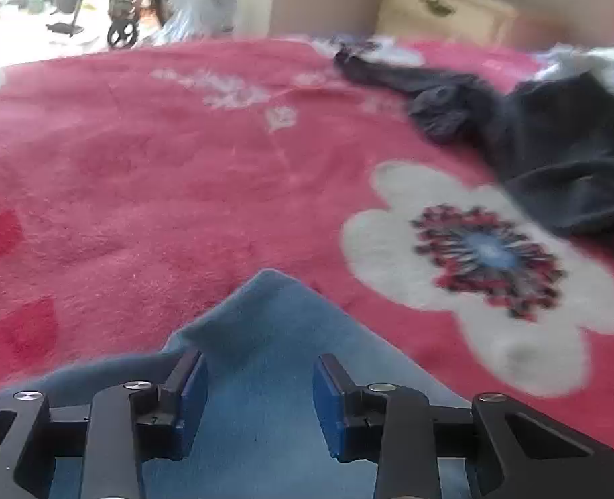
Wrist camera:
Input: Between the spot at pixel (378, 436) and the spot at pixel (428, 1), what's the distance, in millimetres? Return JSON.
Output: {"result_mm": 1619}
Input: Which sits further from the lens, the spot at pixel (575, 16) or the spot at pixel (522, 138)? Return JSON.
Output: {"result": "spot at pixel (575, 16)"}
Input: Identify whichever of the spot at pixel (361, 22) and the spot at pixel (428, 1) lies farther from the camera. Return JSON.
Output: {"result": "spot at pixel (361, 22)"}
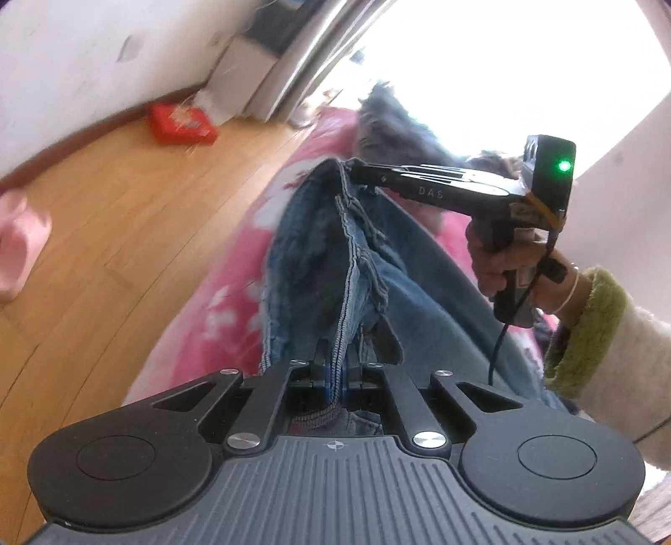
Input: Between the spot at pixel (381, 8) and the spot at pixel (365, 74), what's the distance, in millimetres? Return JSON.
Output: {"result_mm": 604}
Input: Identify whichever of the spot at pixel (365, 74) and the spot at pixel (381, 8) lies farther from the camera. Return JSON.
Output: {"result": "spot at pixel (365, 74)"}
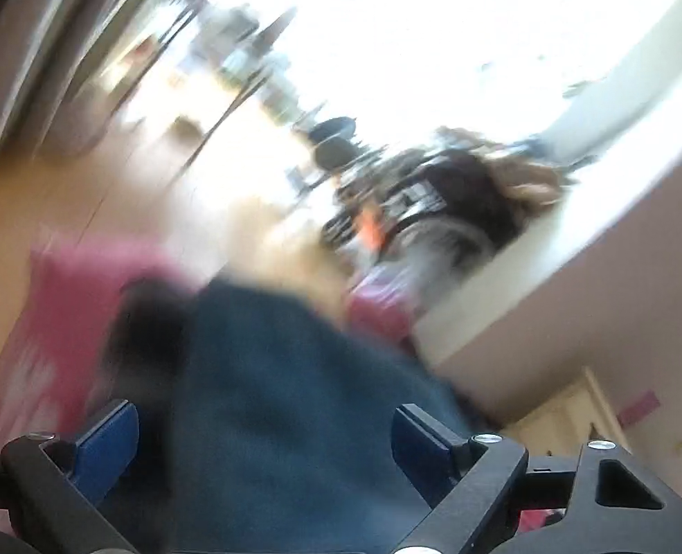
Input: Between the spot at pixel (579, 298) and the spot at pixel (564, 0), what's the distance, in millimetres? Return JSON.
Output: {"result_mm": 1987}
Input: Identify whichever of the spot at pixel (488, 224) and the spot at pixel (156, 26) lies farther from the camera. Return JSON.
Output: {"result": "spot at pixel (488, 224)"}
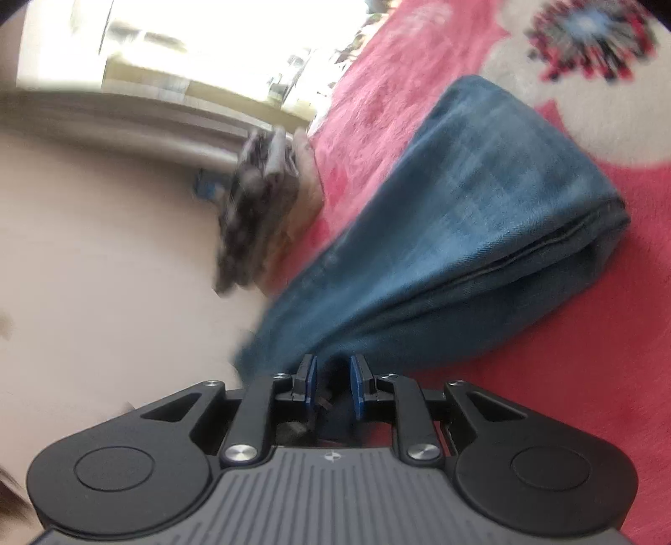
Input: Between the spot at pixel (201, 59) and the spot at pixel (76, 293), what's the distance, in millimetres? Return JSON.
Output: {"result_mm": 1705}
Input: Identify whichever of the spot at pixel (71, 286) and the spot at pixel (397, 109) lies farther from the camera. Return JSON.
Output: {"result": "spot at pixel (71, 286)"}
